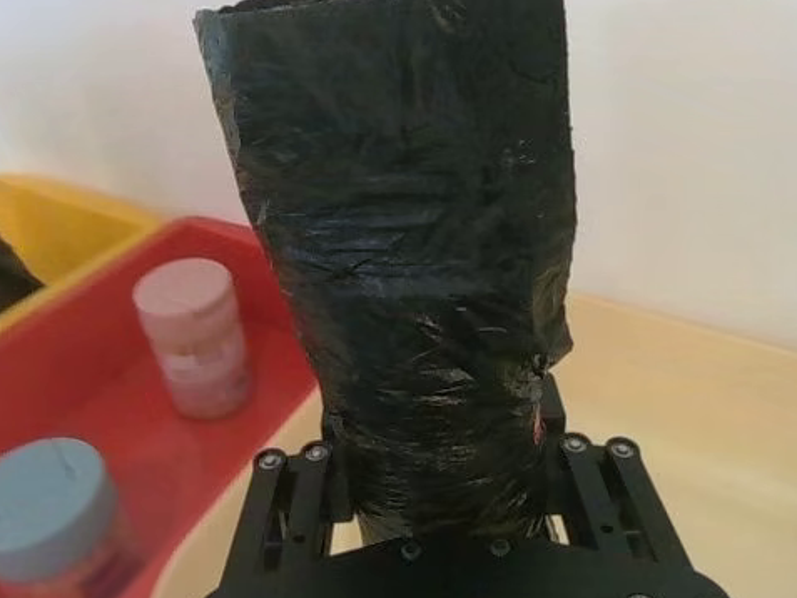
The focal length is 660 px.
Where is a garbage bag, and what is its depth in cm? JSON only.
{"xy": [391, 107], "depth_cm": 8.6}
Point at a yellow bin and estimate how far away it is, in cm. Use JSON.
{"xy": [65, 229], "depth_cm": 46.9}
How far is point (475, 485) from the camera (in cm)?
12.8
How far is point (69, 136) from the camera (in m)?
0.461
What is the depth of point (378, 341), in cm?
10.8
